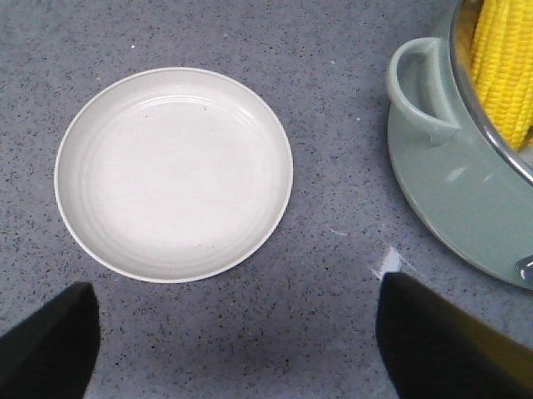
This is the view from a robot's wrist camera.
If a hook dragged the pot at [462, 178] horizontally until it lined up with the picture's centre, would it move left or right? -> Left
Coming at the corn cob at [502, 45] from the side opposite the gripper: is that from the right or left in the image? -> Right
